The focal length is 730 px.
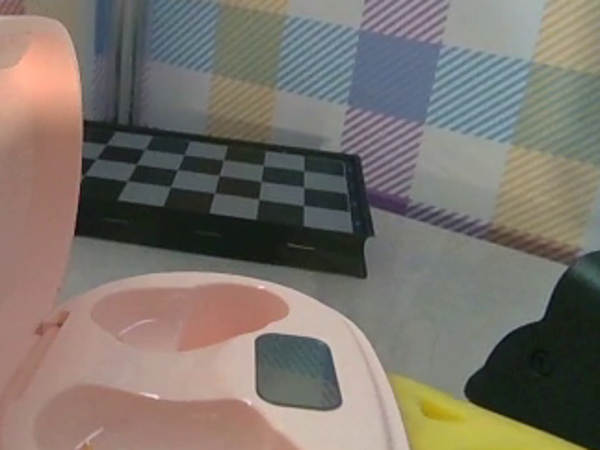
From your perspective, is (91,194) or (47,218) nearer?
(47,218)

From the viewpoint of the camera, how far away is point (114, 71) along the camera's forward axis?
904mm

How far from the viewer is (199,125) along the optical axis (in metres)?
0.92

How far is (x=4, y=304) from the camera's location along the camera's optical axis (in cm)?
8.1

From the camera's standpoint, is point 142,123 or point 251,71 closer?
point 251,71

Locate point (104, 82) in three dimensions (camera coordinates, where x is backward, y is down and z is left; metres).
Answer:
(-0.904, -0.182, 0.250)

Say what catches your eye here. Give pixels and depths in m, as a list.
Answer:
- pink charging case (201, 447): 0.068 m

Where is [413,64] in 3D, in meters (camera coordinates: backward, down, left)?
(-0.788, -0.172, -0.119)

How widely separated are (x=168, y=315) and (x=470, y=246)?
65.9cm

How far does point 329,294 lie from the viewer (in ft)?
2.00

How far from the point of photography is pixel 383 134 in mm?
830

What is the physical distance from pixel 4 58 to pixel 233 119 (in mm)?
831

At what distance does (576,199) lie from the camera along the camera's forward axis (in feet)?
2.55

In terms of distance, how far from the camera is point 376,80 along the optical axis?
809 mm

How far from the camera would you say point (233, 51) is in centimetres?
86.2

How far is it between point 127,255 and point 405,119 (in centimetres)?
35.9

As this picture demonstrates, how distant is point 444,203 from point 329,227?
247mm

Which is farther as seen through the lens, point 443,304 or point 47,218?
point 443,304
